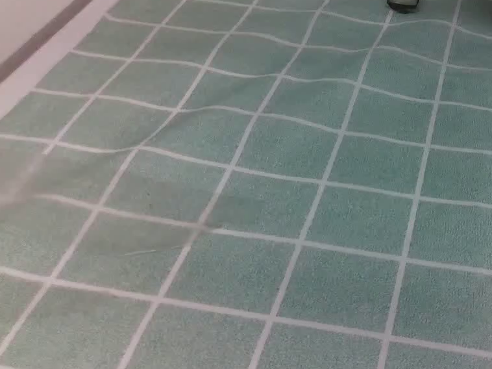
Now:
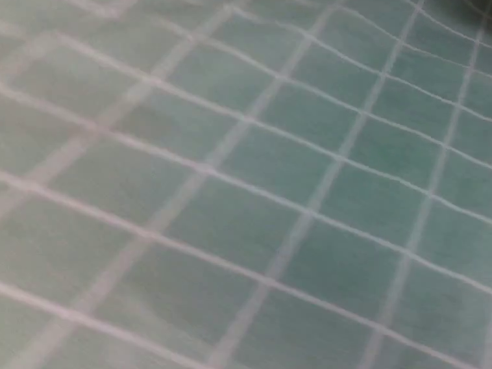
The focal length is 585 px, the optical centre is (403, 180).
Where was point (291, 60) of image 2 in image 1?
[350, 113]
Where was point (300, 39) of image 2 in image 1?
[351, 89]
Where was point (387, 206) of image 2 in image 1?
[477, 232]
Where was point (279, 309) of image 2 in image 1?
[402, 361]
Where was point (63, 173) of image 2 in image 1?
[178, 279]
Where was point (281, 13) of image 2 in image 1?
[329, 70]
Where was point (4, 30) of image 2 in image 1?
[94, 159]
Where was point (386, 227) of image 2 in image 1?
[482, 254]
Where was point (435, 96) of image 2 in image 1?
out of view
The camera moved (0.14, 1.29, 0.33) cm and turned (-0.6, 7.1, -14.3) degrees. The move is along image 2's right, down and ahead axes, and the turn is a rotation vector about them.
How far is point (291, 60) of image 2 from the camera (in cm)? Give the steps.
In image 1: (350, 113)
Lens distortion: small
With the camera's turn undone = (350, 113) rotated by (0.6, -7.1, 14.3) degrees = (296, 85)
Shift in y = 85 − 60 = 25 px
Pixels from centre = 85 − 180 = -95 px
Depth = (focal length × move down − pixels from centre × move ahead) ÷ shift = (585 × 1.29 − (-95) × 0.33) ÷ 25 = (754.65 − (-31.35)) ÷ 25 = 786 ÷ 25 = 31.4 cm
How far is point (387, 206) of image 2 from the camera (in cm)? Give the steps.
In image 1: (477, 232)
Lens distortion: small
With the camera's turn undone = (477, 232) rotated by (0.6, -7.1, 14.3) degrees = (391, 233)
Shift in y = 233 − 206 = 27 px
Pixels from centre = 233 − 180 = 53 px
Depth = (focal length × move down − pixels from centre × move ahead) ÷ shift = (585 × 1.29 − 53 × 0.33) ÷ 27 = (754.65 − 17.49) ÷ 27 = 737.16 ÷ 27 = 27.3 cm
